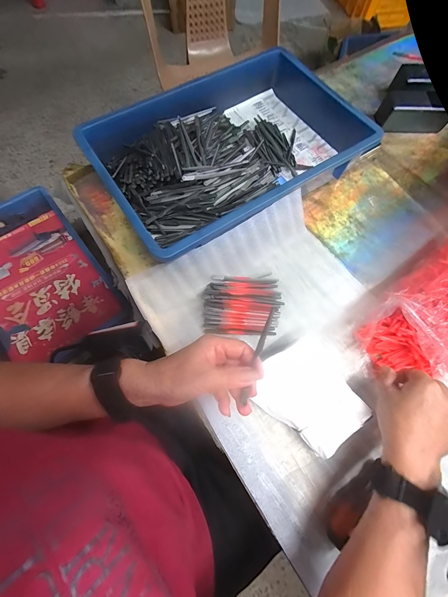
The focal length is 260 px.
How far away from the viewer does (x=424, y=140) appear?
0.544m

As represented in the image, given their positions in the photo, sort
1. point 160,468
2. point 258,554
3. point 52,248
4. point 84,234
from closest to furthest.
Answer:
point 160,468 → point 258,554 → point 52,248 → point 84,234

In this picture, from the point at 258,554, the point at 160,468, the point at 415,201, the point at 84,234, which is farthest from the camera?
the point at 84,234

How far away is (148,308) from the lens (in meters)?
0.379

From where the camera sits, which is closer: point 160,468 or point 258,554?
point 160,468

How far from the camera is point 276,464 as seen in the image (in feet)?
1.066

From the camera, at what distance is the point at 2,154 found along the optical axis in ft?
3.664

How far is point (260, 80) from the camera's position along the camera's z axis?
538 mm

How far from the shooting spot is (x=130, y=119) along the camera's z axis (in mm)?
448

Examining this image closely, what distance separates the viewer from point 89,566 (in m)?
0.171

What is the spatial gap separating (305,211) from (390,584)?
461 mm

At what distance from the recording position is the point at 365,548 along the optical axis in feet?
0.725

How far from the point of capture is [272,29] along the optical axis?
78.0 cm

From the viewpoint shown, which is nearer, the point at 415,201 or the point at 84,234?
the point at 415,201

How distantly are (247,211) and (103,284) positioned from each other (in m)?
0.434

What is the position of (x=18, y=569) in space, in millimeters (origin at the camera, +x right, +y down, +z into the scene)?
(-114, 151, 146)

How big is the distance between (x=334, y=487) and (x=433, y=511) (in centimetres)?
12.8

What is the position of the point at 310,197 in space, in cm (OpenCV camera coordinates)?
(15.7, -18.4, 48.1)

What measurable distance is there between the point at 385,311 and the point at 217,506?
365mm

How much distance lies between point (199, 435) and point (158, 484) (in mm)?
108

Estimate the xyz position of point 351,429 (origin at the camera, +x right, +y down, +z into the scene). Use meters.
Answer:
(0.146, 0.151, 0.304)

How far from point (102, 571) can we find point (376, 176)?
25.17 inches

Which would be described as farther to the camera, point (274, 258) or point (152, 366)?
point (274, 258)
